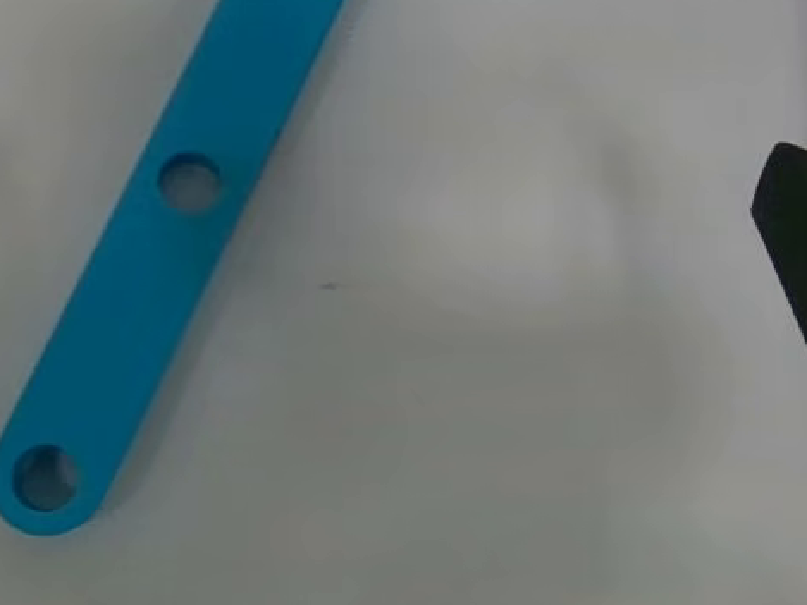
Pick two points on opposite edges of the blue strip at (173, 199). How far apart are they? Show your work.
Actual span: about 1.8 cm
Endpoints: (130, 177), (233, 229)
Span in the image = sqrt((233 - 130)^2 + (229 - 177)^2) = 115 px
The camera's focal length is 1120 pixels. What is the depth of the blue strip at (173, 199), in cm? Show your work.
Distance = focal length * actual span / span in the image = 1120 * 1.8 / 115 = 17.5 cm
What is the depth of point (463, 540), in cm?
17.6
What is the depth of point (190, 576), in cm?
17.3
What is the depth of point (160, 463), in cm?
17.6
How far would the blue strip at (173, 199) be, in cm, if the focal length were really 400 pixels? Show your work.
Distance = focal length * actual span / span in the image = 400 * 1.8 / 115 = 6.3 cm
